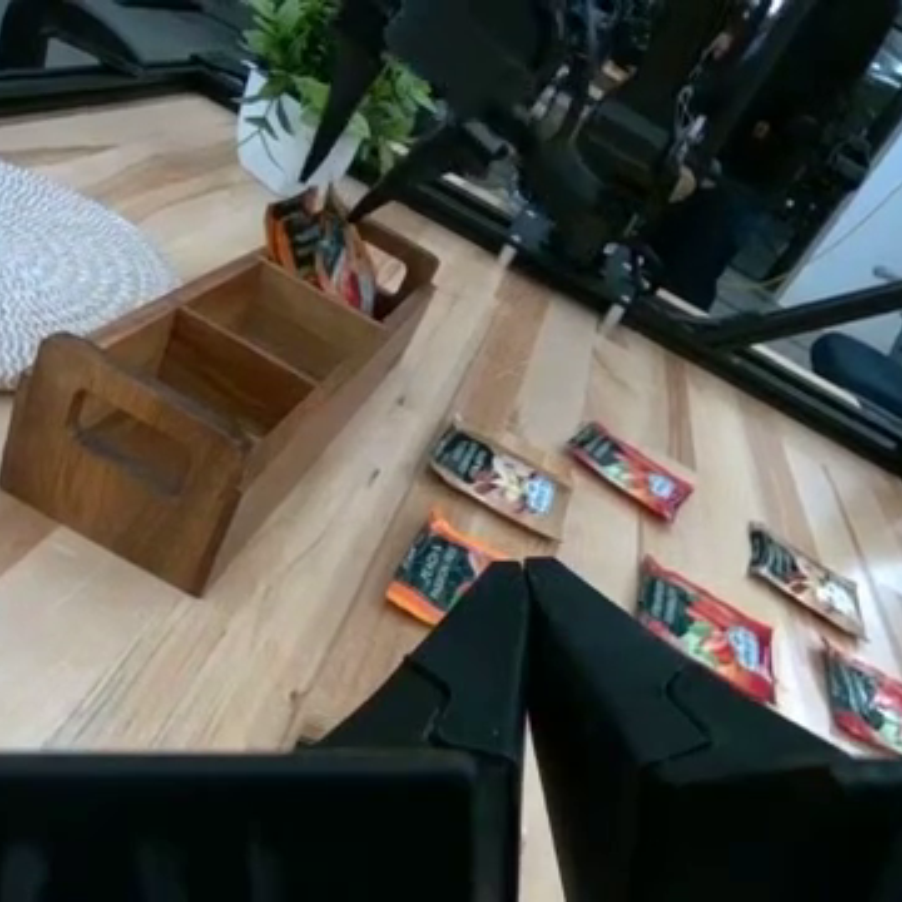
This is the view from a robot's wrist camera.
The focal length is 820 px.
From where the picture was taken, the red tea sachet near (685, 615) is about thirty-nine centimetres away.
The brown wooden three-compartment tray near (184, 409) lies roughly sixteen centimetres from the fingertips.
In the wrist camera image, pointing straight at the red tea sachet near (685, 615) requires the gripper to move down.
Centering the tool tip on the red tea sachet near (685, 615) calls for a sideways translation of ten centimetres right.
